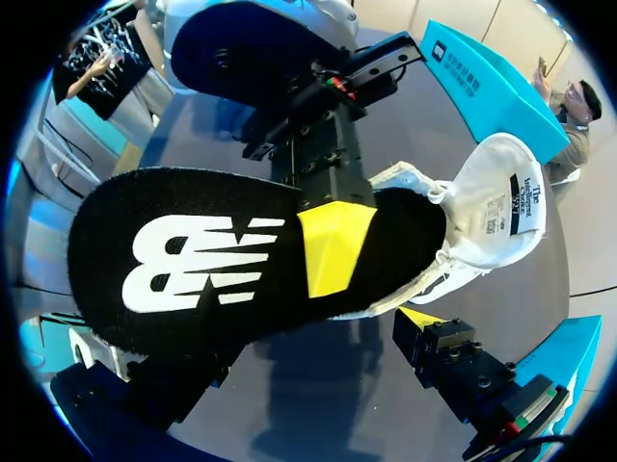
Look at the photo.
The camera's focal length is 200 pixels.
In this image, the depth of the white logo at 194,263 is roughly 2.0 inches.
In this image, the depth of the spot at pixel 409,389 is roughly 6.9 inches.
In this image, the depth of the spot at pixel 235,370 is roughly 7.1 inches.
